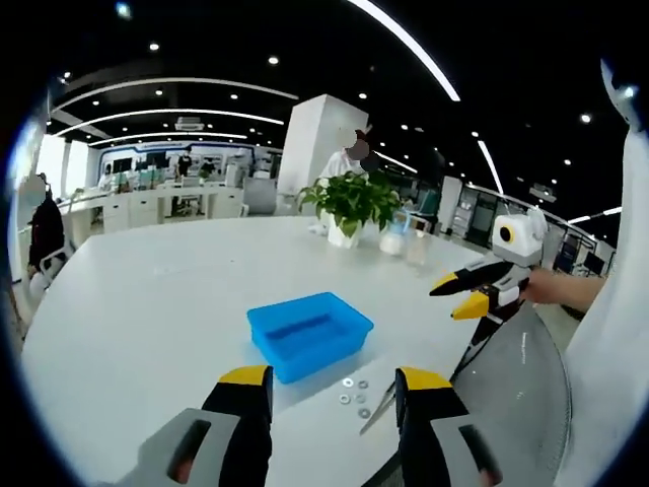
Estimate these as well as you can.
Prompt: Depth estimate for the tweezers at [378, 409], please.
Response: 23 centimeters

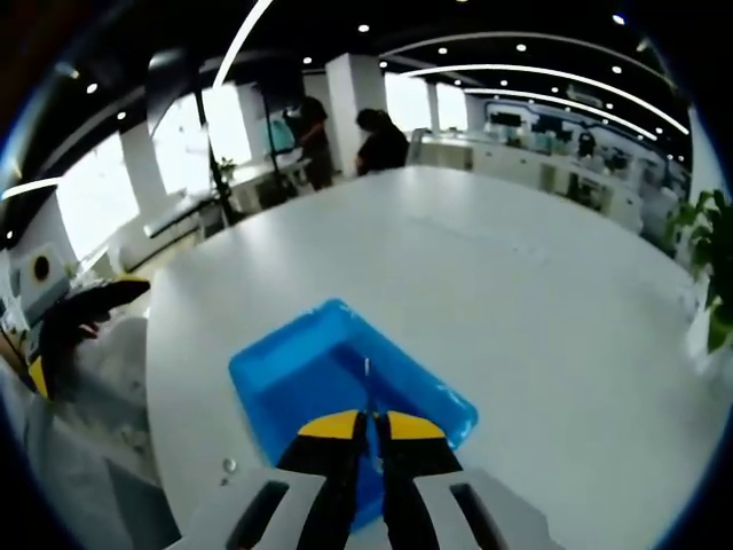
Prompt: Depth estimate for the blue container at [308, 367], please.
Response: 23 centimeters

